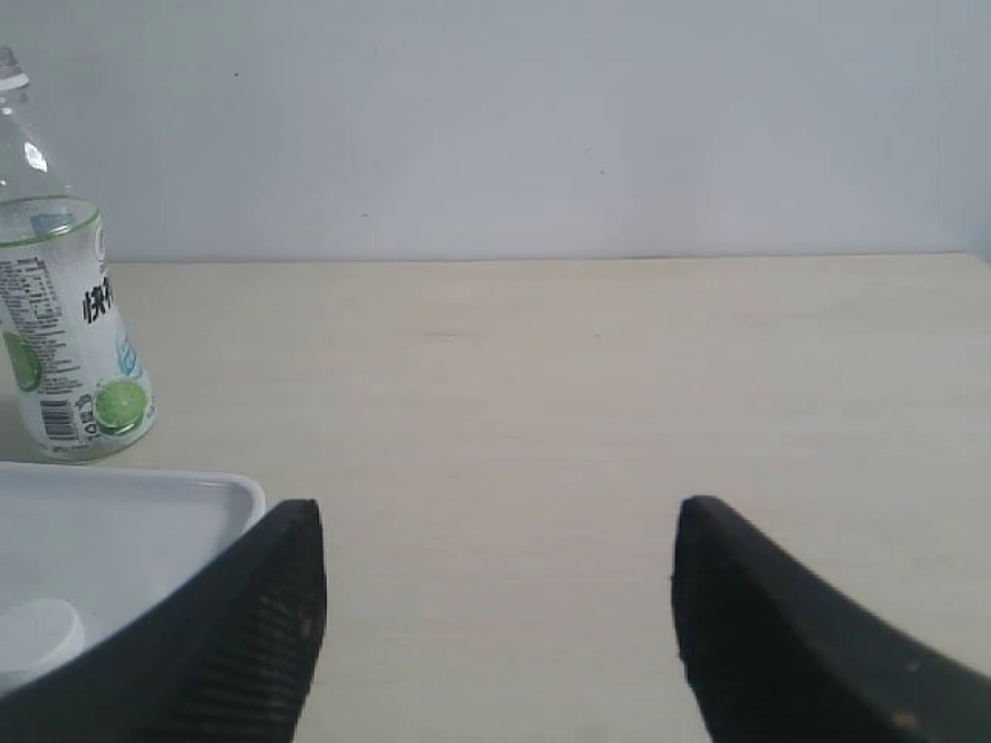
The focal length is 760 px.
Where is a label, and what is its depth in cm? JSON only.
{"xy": [87, 403], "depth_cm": 43.4}
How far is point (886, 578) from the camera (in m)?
0.363
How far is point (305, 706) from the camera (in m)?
0.309
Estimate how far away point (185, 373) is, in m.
0.533
